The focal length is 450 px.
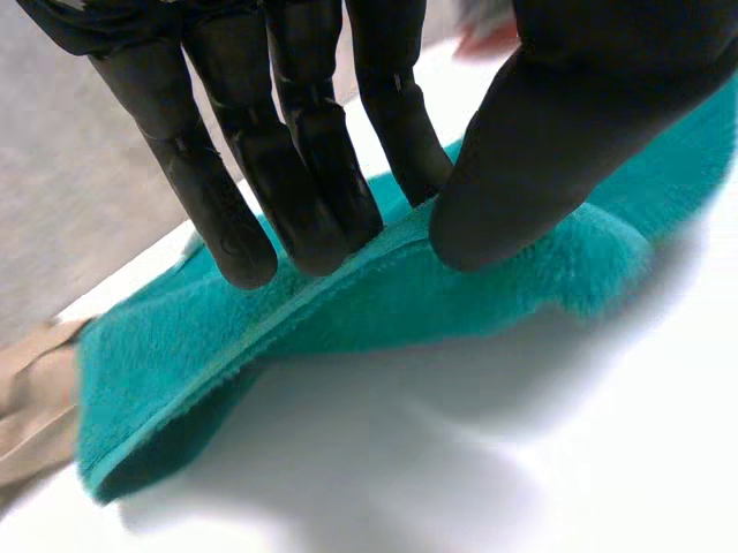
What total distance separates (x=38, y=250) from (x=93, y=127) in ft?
0.563

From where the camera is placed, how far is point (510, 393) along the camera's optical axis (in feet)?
0.627

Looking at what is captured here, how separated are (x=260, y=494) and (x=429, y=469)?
0.263 feet

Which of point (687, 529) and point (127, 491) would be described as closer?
point (687, 529)

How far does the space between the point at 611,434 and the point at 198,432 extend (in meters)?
0.206

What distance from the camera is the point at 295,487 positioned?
19.9cm

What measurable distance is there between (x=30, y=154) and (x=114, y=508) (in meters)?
0.493

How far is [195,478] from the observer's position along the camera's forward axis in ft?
0.748

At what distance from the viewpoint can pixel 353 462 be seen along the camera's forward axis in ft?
0.643

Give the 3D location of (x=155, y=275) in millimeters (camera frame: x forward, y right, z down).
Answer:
(526, -251, -5)

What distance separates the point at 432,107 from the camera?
0.560 m

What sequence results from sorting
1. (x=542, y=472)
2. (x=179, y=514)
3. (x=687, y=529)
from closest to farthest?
(x=687, y=529)
(x=542, y=472)
(x=179, y=514)

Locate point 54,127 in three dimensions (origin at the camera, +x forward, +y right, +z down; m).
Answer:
(0.552, -0.388, -0.189)

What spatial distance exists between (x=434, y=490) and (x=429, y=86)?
0.602m

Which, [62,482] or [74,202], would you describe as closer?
[62,482]

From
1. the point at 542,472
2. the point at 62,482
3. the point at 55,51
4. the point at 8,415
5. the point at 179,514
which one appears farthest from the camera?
the point at 55,51

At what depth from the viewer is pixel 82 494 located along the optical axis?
0.254m

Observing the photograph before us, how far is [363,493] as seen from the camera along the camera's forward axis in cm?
18.2

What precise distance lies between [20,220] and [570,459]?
63.9 centimetres

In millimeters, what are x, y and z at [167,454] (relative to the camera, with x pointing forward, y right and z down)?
(245, -110, 95)

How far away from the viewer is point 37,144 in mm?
543

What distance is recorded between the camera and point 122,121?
60.1cm

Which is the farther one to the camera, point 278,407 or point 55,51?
point 55,51
